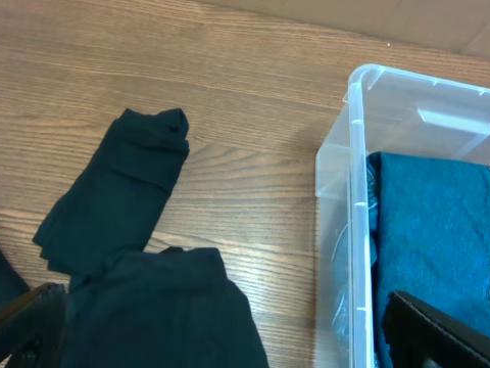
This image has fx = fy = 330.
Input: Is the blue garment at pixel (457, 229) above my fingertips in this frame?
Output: yes
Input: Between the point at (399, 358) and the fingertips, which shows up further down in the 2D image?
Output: the point at (399, 358)
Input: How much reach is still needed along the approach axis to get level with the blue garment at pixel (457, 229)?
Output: 217mm
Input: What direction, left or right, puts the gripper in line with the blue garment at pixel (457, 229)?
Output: right
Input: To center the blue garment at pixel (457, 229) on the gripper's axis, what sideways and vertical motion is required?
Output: 244mm to the right, 120mm down
